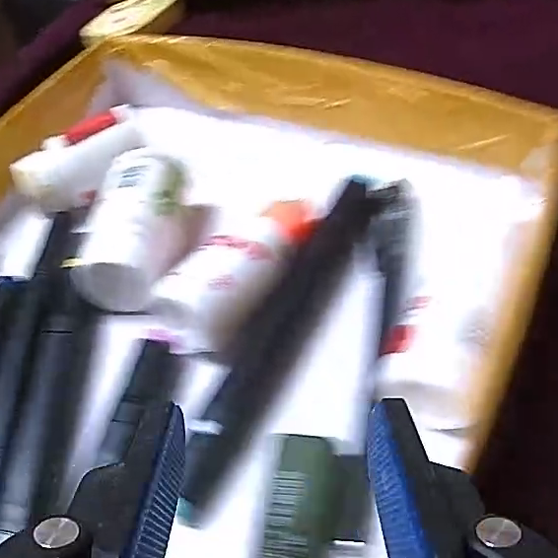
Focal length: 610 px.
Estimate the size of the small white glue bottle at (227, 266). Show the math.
Real span ≈ 5.9 cm
Edge pixels: (176, 338), (273, 203)
Apparent span = √((273 - 176)² + (338 - 203)²) = 166 px
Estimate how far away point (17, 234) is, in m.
0.257
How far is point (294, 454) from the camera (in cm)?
16.3
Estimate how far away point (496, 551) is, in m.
0.072
